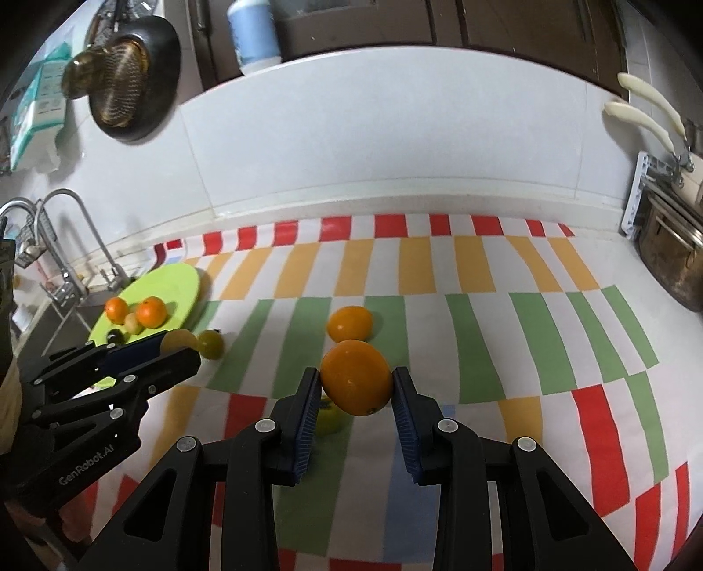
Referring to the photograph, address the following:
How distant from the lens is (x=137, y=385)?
0.09 meters

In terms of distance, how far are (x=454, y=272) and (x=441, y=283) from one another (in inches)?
0.91

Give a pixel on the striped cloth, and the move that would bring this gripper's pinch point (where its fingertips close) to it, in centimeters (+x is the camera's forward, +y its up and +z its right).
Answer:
(483, 334), offset (8.3, 0.9, 10.9)

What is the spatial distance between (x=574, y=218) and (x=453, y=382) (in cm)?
35.7

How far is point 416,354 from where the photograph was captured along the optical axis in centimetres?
21.0

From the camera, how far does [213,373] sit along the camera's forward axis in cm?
21.8

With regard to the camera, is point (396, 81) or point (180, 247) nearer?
point (396, 81)

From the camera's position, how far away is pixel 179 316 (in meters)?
0.26

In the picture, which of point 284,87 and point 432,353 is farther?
point 284,87

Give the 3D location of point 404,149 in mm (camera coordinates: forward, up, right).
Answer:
(306, 198, 64)

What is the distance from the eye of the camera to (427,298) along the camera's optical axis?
253 millimetres

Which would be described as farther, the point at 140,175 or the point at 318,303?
the point at 140,175

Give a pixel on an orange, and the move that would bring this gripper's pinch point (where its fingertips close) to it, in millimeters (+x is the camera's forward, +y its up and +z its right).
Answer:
(356, 378), offset (-21, 5, -1)

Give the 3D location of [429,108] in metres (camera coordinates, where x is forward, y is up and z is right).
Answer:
(0.263, 0.239, 0.092)

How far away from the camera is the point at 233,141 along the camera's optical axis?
304 mm

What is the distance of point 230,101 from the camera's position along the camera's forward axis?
0.851 ft

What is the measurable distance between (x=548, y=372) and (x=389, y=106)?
33.3 centimetres

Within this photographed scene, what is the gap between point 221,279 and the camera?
0.33 meters

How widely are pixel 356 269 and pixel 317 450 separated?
0.643 ft
